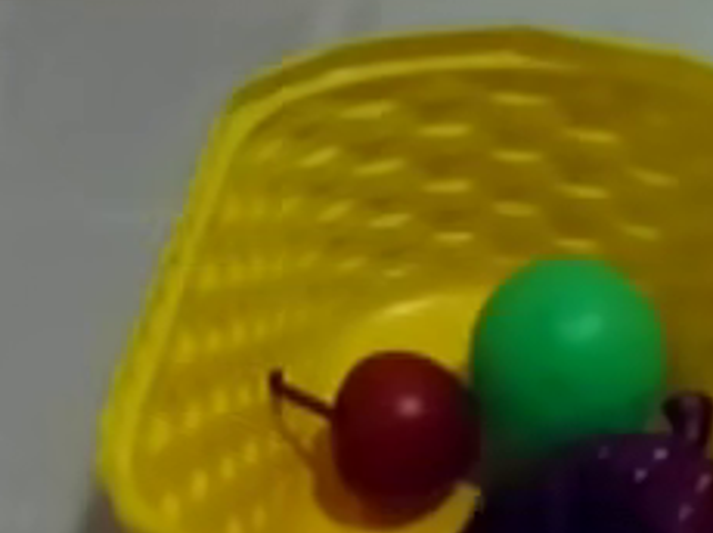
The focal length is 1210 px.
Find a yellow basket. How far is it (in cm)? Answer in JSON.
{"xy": [426, 159], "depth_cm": 44.0}
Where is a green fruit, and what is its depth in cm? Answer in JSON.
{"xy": [568, 345], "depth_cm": 38.0}
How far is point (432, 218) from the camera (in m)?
0.455
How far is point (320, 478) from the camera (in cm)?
40.6
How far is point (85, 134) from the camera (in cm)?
59.9
